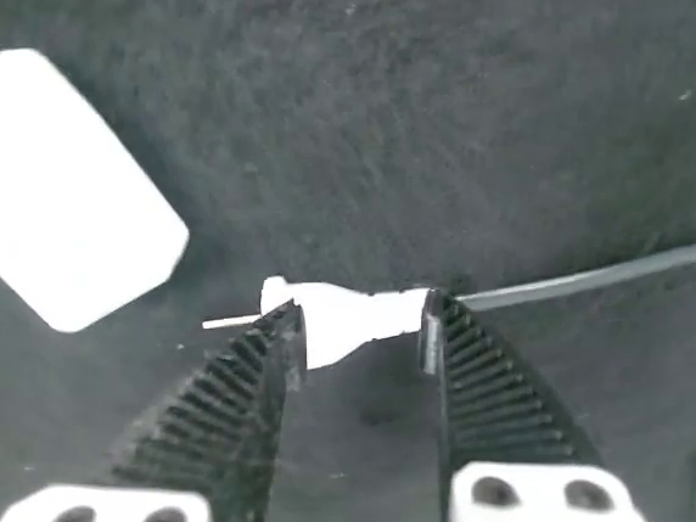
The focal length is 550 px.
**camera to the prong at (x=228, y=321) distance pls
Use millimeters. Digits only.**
136

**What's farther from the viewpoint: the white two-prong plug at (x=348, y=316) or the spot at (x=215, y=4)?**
white two-prong plug at (x=348, y=316)

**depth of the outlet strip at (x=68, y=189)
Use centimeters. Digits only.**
11.4

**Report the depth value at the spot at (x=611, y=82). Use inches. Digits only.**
4.5

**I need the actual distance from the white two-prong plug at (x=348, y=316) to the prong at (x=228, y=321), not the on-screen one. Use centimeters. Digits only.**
3.0

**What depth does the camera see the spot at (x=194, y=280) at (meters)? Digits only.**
0.131

